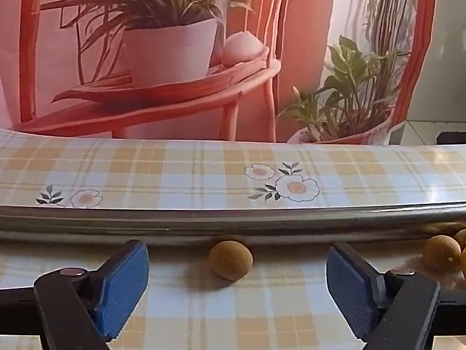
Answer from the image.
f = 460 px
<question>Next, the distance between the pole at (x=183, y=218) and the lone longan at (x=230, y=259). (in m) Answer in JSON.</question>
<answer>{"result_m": 0.046}</answer>
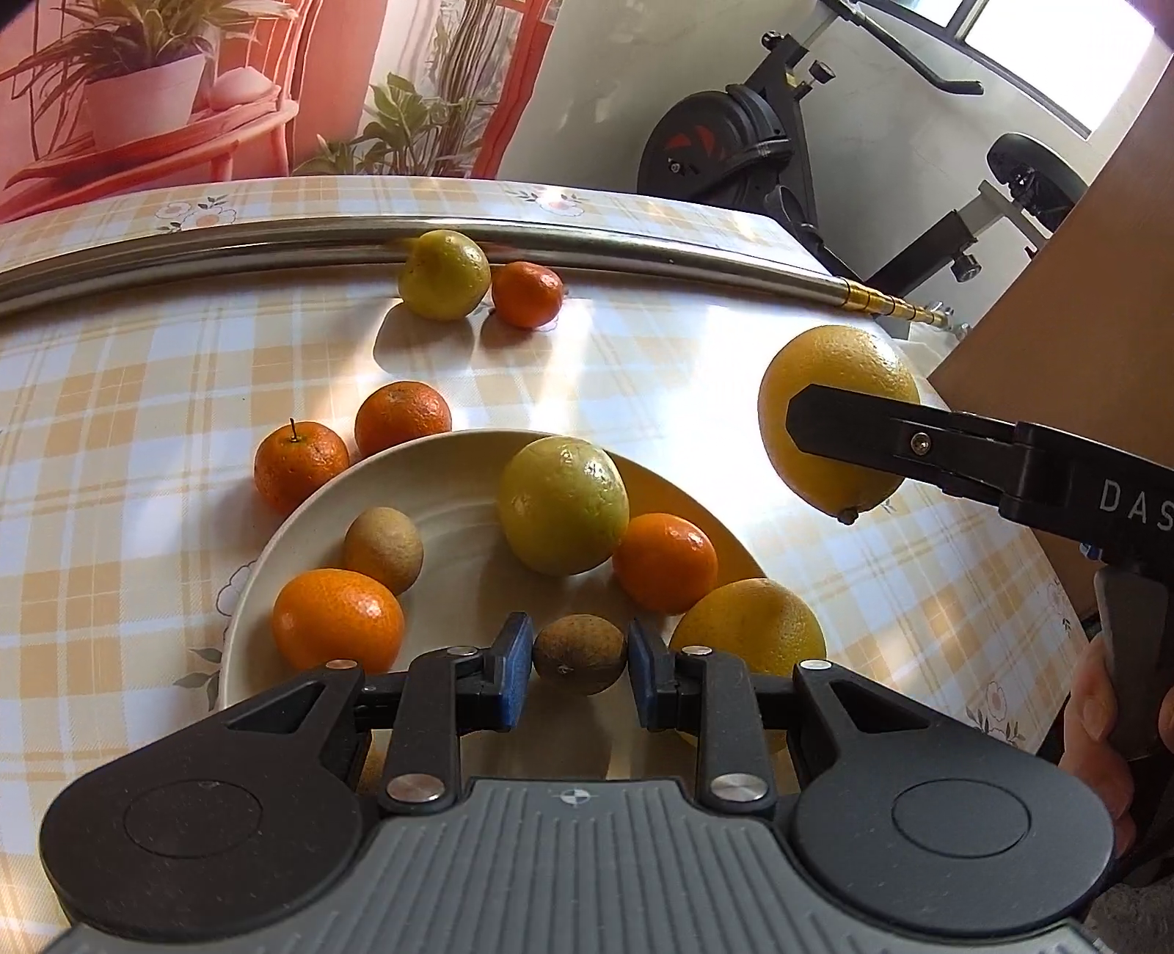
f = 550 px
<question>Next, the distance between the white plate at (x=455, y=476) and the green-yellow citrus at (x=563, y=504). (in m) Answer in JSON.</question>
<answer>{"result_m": 0.045}</answer>
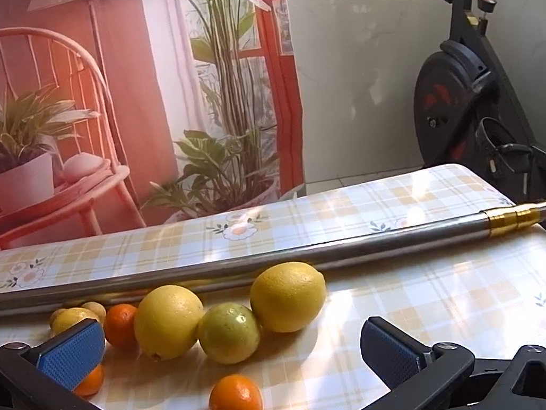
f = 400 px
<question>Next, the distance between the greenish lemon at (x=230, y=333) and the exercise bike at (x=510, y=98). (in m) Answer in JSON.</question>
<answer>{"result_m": 0.923}</answer>
